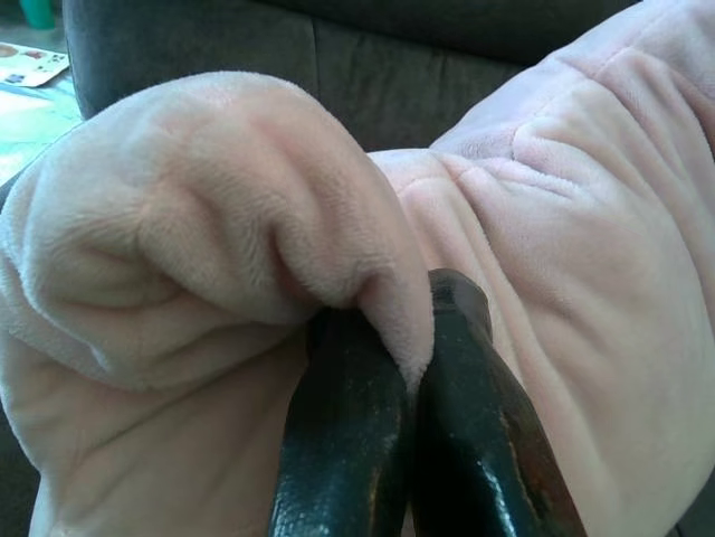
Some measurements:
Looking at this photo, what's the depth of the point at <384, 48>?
0.515 m
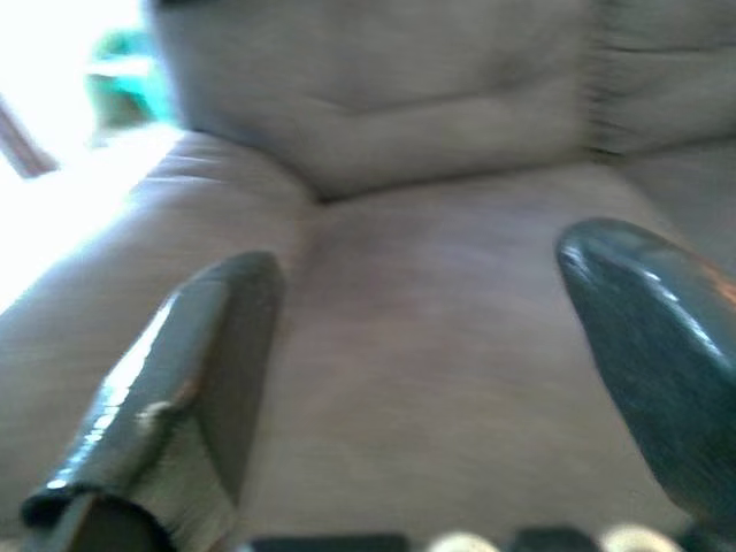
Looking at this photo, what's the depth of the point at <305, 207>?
0.753 m
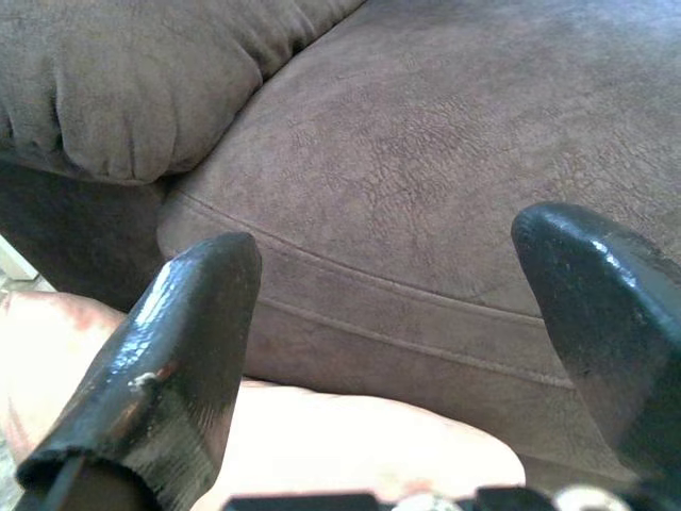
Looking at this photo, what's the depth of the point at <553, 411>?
0.242 m
